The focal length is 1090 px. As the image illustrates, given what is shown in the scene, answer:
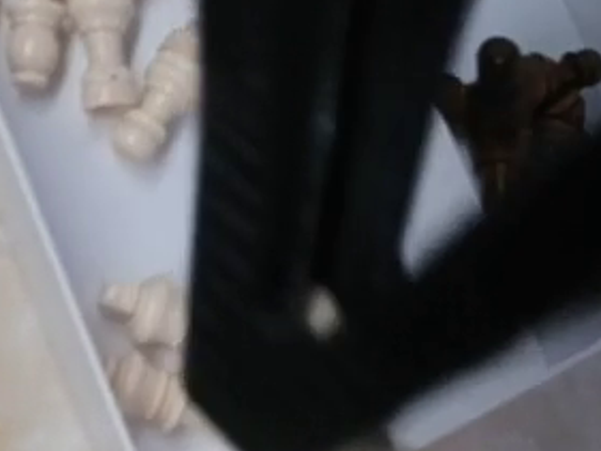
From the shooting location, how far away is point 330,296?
11.2 centimetres

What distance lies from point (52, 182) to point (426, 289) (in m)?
0.177

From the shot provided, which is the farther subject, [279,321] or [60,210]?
[60,210]

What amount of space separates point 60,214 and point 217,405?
155mm

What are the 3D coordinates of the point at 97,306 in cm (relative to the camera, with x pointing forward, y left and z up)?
(25.3, 4.8, -1.9)

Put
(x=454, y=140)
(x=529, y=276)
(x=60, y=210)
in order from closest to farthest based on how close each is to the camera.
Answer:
(x=529, y=276) → (x=60, y=210) → (x=454, y=140)

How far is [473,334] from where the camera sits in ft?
0.295

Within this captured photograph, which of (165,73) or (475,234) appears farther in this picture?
(165,73)

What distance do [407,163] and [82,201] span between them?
0.153 meters

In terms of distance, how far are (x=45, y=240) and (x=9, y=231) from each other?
0.126ft

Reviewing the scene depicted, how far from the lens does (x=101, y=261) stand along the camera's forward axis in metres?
0.256

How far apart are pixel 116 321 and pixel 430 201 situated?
3.36 inches

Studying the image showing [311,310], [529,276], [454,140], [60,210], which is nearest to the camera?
[529,276]

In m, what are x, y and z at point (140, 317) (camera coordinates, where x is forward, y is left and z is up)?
(0.243, 0.036, -0.021)

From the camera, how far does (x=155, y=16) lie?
0.270 meters

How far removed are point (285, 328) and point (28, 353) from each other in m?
0.159

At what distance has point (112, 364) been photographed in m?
0.241

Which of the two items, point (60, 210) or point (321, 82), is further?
point (60, 210)

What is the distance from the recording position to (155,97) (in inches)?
10.19

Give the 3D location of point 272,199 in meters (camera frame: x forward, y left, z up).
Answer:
(0.099, 0.003, 0.002)

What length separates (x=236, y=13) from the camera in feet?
0.306

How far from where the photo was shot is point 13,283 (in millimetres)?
249

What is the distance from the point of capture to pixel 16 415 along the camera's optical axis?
0.801 ft
